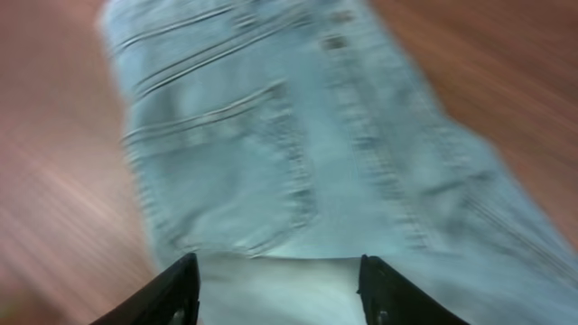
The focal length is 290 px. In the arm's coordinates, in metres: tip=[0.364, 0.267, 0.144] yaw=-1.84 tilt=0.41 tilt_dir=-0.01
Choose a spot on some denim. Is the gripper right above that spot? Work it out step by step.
Denim: pixel (308, 167)
Spot straight below the gripper: (307, 196)
Offset right in the picture ≈ 0.001 m
Offset up in the picture ≈ 0.025 m
Picture right, in the arm's axes = (cos(yaw), sin(yaw)) = (cos(-1.84), sin(-1.84)) = (-0.266, -0.964)
Picture up, in the arm's axes = (-sin(yaw), cos(yaw)) = (0.964, -0.266)
Move = offset right · picture right + offset up · picture up = 0.001 · (-0.266, -0.964) + 0.025 · (0.964, -0.266) = (0.024, -0.008) m
Target = tip + move = (0.364, 0.267) + (0.024, -0.008) = (0.388, 0.259) m
Length of the move = √(0.024² + (-0.008)²) = 0.025 m
Lined up (within 0.02 m)? 0.025 ≥ 0.02, so no
